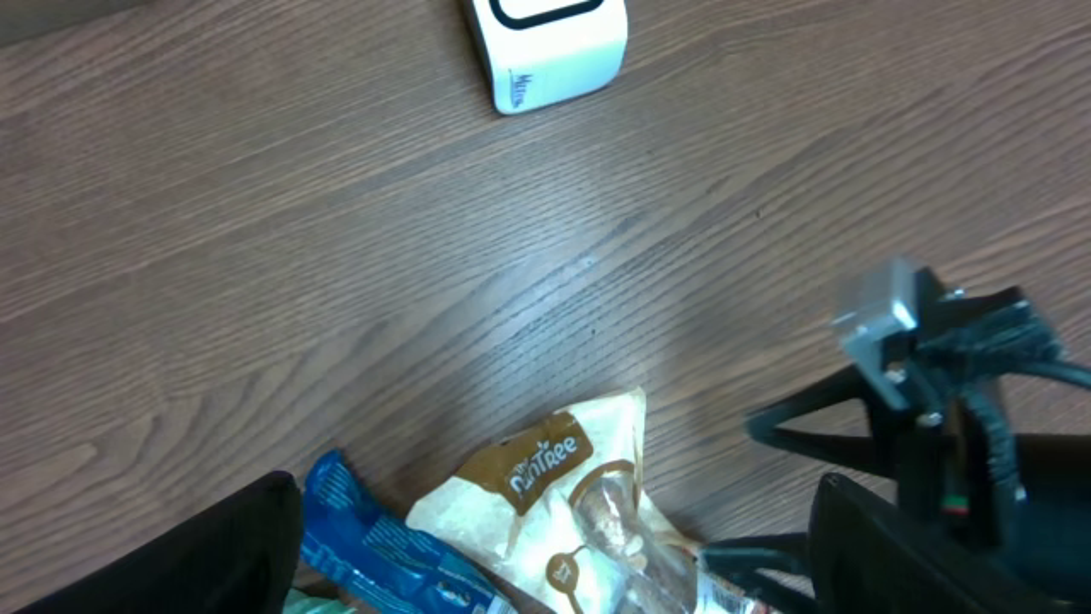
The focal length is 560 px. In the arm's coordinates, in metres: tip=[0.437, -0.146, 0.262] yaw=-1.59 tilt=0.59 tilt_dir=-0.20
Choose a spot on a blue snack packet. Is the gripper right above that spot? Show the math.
Blue snack packet: at (384, 560)
Spot straight below the gripper: (496, 412)
Gap right in the image ≈ -0.060 m
Gap up in the image ≈ -0.079 m
Image right, in the arm's axes = (cos(yaw), sin(yaw)) = (cos(-1.59), sin(-1.59)) = (-0.019, -1.000)
Image up, in the arm's axes = (-sin(yaw), cos(yaw)) = (1.000, -0.019)
Move = gap right * image right + gap up * image up = -0.060 * (-0.019, -1.000) + (-0.079) * (1.000, -0.019) = (-0.078, 0.062) m
New position = tip + move = (0.437, -0.146) + (-0.078, 0.062) = (0.359, -0.084) m
Length of the move = sqrt((-0.078)^2 + 0.062^2) = 0.100 m
Lined up (within 0.02 m)? 0.100 >= 0.02, so no
